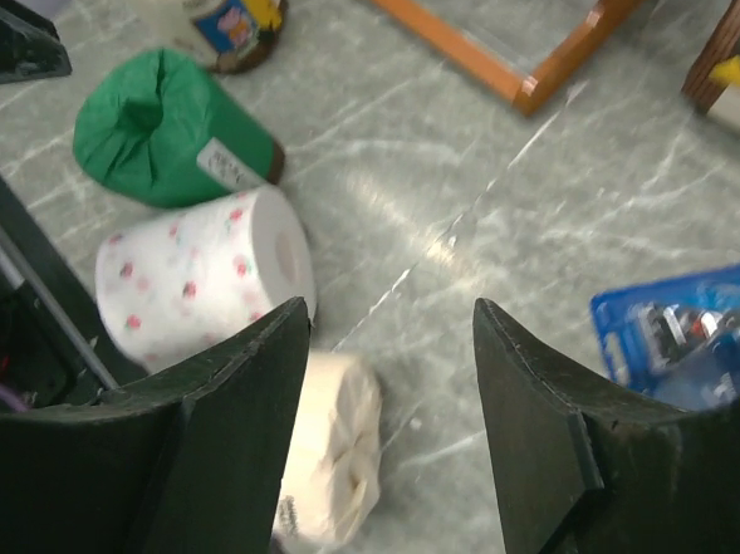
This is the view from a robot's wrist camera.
Suppose two copies of the blue packet at (696,341) slid sideways at the same speed in opposite directions. Which way, right or left, is the one that exits the photo first going?
(A) left (B) right
Answer: (B)
After mirroring the image left-to-right, on which side of the gripper, right or left, would the blue packet at (696,341) sit?
(A) right (B) left
Answer: (B)
For someone opposite the camera, to bring the white roll at (186,278) closer to the cream-wrapped roll at (331,488), should I say move it to your left or right?
(A) right (B) left
Answer: (B)
Would the test x < width / 2 evaluate to true for the white roll at (186,278)?
(A) no (B) yes
Answer: (B)
In image pixels, stepping by dx = x of the cream-wrapped roll at (331,488) minus x of the green roll at (161,136) moves you which way, left or right?
(A) right (B) left
Answer: (A)
Suppose you tipped the photo onto its side so its top edge faced right. Which of the white roll at (186,278) or the cream-wrapped roll at (331,488) would sit nearer the left edge?
(A) the white roll (B) the cream-wrapped roll
Answer: (B)
